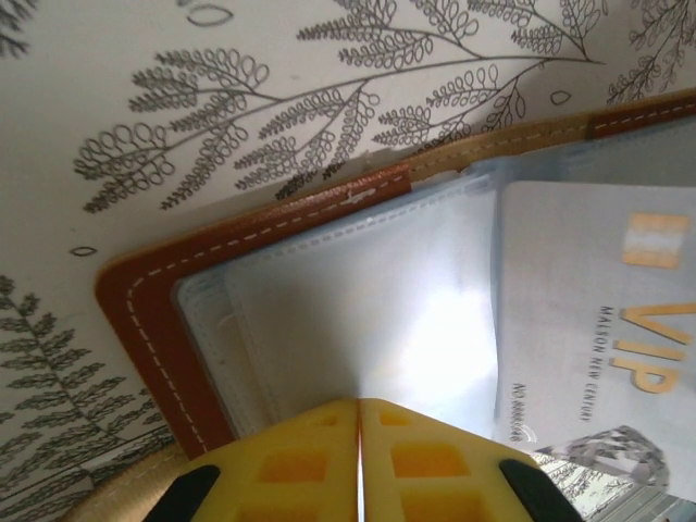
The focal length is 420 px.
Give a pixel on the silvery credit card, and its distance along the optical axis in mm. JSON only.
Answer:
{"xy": [576, 327], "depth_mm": 89}

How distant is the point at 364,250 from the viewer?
8.0cm

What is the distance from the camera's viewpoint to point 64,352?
2.71 inches

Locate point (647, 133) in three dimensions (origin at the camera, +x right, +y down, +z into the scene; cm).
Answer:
(6.9, -3.0, 9.8)

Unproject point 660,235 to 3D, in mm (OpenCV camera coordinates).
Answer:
(53, -4, 72)

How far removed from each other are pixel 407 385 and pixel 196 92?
0.239 ft

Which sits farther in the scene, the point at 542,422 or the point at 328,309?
the point at 542,422

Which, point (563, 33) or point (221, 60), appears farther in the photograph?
point (563, 33)

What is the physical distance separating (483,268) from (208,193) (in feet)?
0.194

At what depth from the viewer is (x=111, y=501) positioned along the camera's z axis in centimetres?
8.1

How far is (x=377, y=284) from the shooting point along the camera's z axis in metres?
0.083

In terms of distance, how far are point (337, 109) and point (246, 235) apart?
0.027 m

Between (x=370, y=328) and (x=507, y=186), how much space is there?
1.60 inches

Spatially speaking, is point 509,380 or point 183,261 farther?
point 509,380

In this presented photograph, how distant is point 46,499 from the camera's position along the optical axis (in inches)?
3.06

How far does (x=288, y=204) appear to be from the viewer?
74 mm

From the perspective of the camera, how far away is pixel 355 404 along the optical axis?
0.085m

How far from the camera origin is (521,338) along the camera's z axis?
0.099 metres
